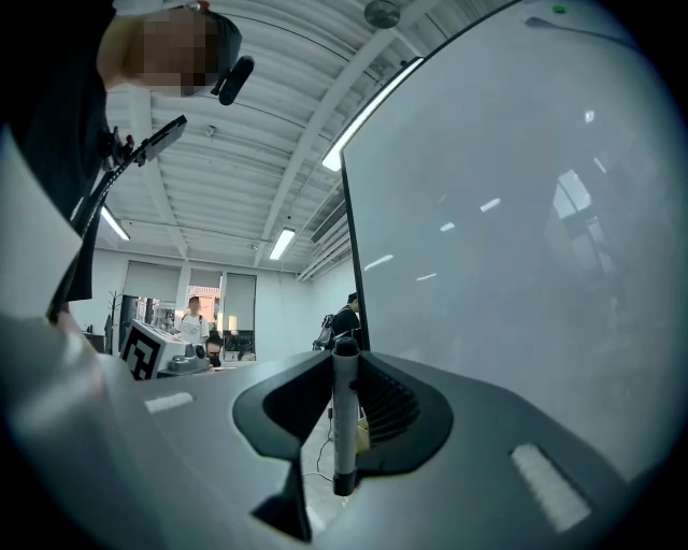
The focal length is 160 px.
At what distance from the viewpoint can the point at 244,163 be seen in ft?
4.834

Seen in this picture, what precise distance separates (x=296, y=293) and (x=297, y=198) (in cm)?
285.0

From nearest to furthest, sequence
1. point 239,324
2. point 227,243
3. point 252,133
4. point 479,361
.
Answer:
point 479,361 → point 252,133 → point 227,243 → point 239,324

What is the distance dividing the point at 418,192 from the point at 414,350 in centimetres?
25.3

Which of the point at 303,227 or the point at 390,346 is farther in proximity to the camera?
the point at 303,227

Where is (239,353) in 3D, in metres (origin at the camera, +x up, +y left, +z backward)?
(-1.988, 2.586, -3.271)

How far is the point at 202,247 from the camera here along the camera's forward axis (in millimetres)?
2884

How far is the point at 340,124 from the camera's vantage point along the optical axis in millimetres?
1219

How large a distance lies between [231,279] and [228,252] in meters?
0.738

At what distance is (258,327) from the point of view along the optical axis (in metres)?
3.670

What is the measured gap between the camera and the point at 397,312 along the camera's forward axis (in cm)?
25.7

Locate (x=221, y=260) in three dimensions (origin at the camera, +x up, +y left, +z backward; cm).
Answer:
(27.4, 294.1, -330.0)

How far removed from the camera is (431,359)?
0.648 feet

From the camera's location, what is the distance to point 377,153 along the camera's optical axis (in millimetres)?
331

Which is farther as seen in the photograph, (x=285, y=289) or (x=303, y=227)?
(x=285, y=289)

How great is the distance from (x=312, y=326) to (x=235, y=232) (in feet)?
9.807

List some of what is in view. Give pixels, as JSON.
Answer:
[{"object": "grey marker", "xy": [344, 414]}]

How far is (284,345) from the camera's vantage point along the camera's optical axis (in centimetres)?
382.6
